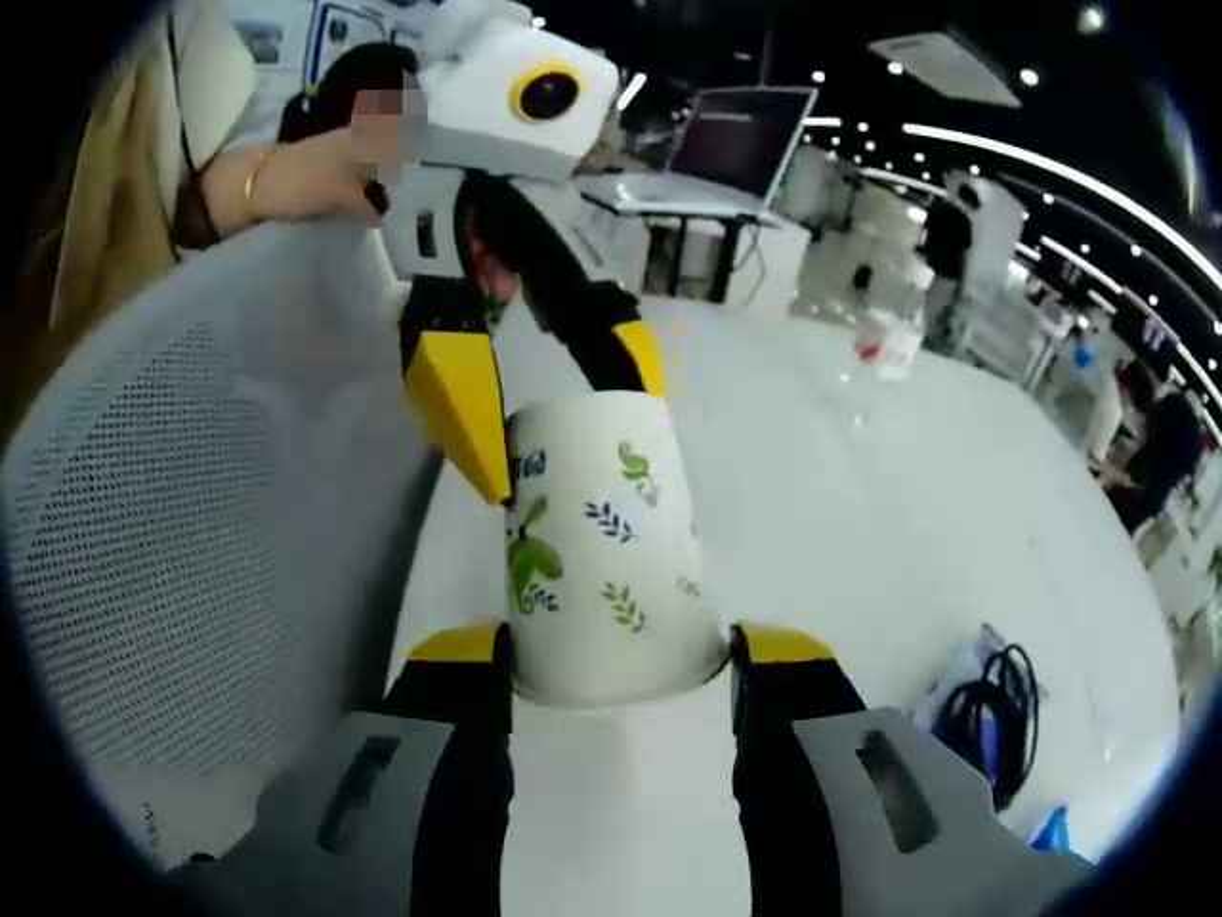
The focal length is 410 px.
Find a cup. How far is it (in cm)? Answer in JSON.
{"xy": [613, 621], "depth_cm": 8.8}
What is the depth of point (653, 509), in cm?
10.2
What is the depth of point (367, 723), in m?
0.051
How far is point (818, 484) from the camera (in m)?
0.289
